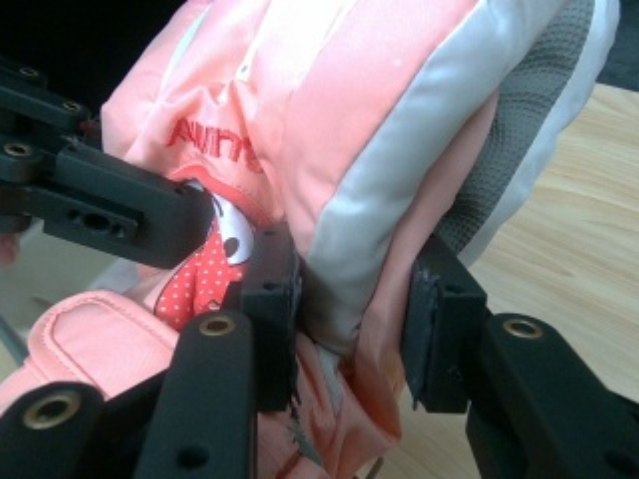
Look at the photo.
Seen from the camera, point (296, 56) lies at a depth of 9 centimetres.
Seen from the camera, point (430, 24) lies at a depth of 7 centimetres.
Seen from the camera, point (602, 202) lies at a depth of 32 centimetres.
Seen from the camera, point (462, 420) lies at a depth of 25 centimetres.
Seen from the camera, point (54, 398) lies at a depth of 5 centimetres.
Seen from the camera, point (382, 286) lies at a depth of 9 centimetres.
